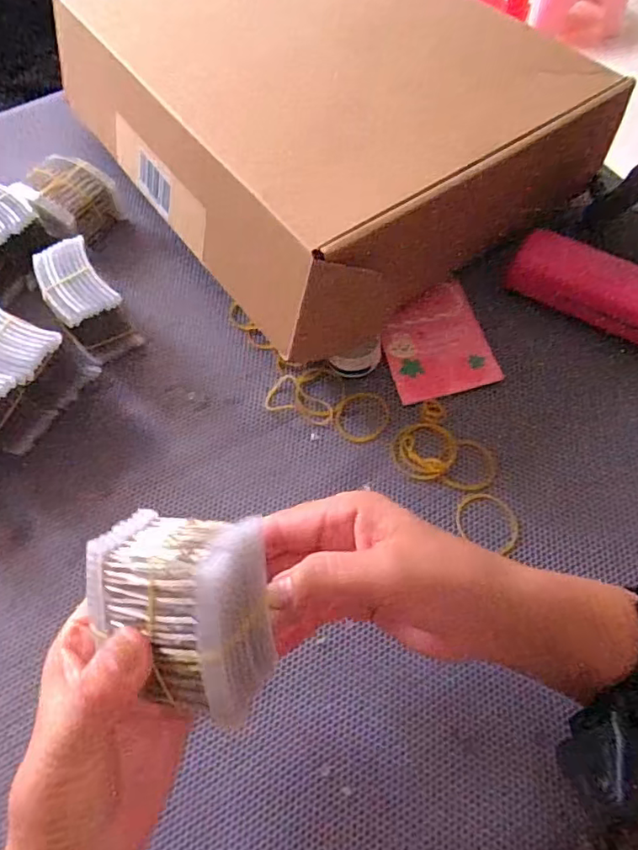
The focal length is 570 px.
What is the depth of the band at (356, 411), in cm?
37.0
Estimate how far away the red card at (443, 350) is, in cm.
38.9
